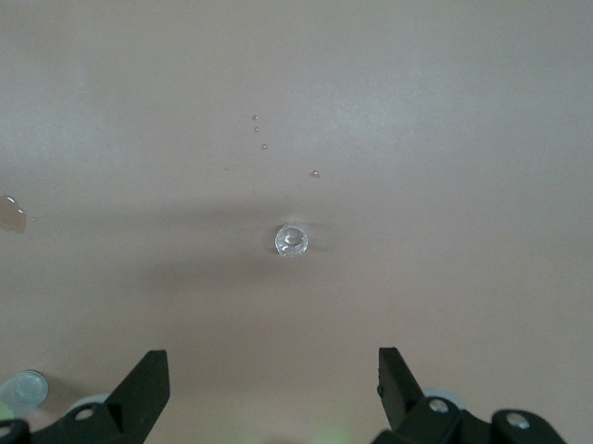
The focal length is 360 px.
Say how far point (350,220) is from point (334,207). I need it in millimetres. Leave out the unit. 35
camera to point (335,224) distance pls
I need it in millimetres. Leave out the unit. 620
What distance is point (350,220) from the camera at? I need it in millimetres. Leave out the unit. 618
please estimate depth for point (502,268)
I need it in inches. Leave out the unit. 24.7
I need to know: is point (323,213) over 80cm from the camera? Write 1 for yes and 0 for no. 0
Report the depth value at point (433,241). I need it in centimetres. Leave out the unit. 62.2
